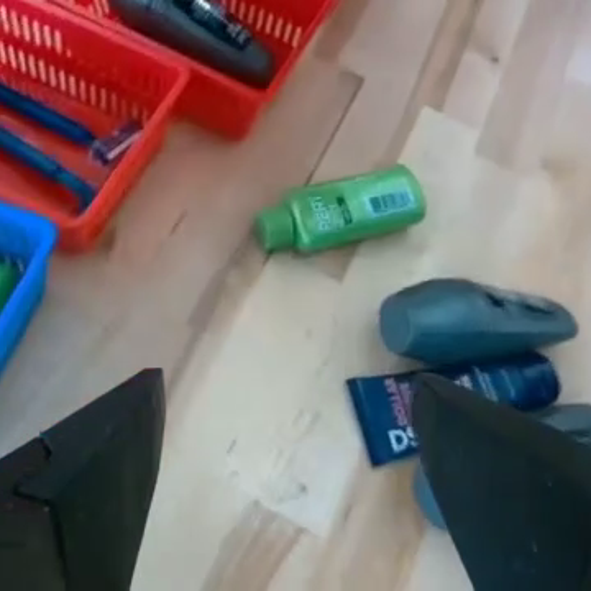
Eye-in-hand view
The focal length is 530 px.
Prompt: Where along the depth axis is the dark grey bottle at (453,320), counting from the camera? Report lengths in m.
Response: 0.257 meters

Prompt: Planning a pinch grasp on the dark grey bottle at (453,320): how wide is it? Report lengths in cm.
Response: 3.8 centimeters

